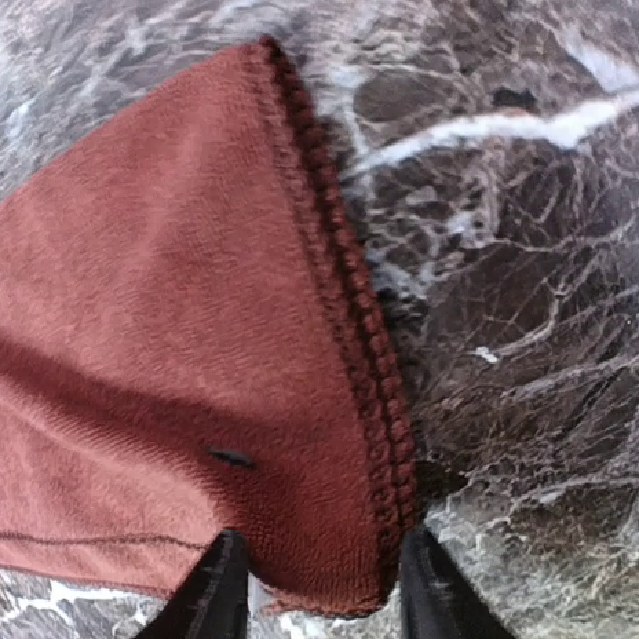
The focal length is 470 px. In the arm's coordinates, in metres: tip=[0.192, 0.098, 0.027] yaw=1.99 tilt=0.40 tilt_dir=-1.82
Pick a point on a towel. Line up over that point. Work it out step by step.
Towel: pixel (146, 362)
Going straight down, the gripper lands at: (331, 534)
Gap right in the picture ~ -0.053 m
Gap up in the picture ~ 0.033 m
Picture right, in the arm's axes = (cos(yaw), sin(yaw)) = (cos(1.99), sin(1.99)) = (-0.407, 0.913)
Picture up, in the arm's axes = (-sin(yaw), cos(yaw)) = (-0.913, -0.407)
Move = gap right * picture right + gap up * picture up = -0.053 * (-0.407, 0.913) + 0.033 * (-0.913, -0.407) = (-0.009, -0.062) m
Target = tip + move = (0.192, 0.098) + (-0.009, -0.062) = (0.183, 0.036) m
Distance to move = sqrt((-0.009)**2 + (-0.062)**2) = 0.063 m
Already lined up (within 0.02 m)? 0.063 >= 0.02, so no
